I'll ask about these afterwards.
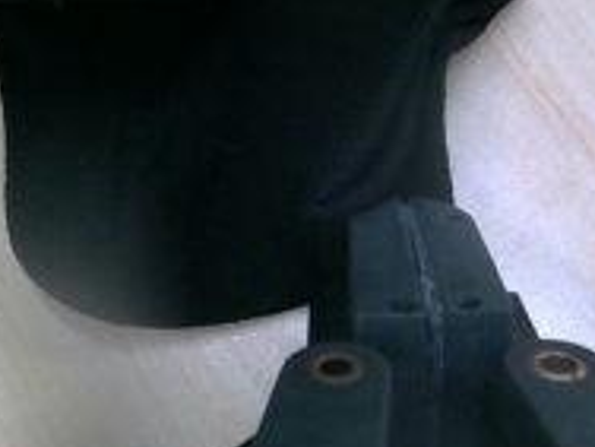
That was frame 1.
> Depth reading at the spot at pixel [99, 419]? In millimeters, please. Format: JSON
{"estimate_mm": 109}
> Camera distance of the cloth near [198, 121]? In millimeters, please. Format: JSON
{"estimate_mm": 108}
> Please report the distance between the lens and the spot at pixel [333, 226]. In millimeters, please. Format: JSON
{"estimate_mm": 99}
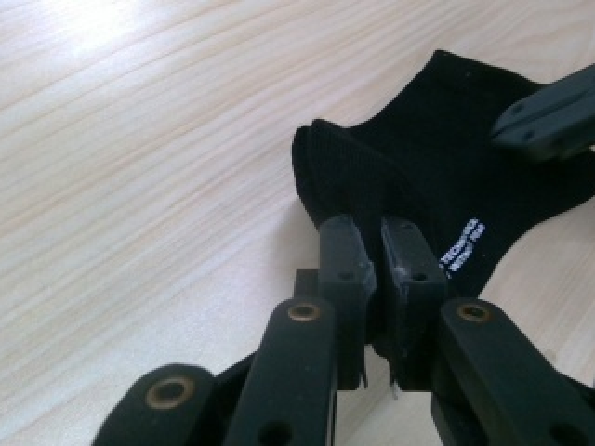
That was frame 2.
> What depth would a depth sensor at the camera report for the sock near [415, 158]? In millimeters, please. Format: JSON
{"estimate_mm": 180}
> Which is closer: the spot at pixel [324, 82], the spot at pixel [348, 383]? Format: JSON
{"estimate": "spot at pixel [348, 383]"}
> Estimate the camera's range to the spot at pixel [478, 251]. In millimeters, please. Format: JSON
{"estimate_mm": 165}
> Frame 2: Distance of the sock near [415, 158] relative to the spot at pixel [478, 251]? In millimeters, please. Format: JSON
{"estimate_mm": 49}
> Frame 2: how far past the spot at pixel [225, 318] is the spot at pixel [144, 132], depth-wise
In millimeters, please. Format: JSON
{"estimate_mm": 26}
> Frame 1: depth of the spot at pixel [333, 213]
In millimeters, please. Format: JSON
{"estimate_mm": 99}
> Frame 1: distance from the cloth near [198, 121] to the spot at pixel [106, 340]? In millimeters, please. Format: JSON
{"estimate_mm": 38}
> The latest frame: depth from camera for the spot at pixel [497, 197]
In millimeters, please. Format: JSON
{"estimate_mm": 176}
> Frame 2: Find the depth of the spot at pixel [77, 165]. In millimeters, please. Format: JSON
{"estimate_mm": 163}
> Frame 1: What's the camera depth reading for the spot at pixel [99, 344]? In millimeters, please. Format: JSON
{"estimate_mm": 113}
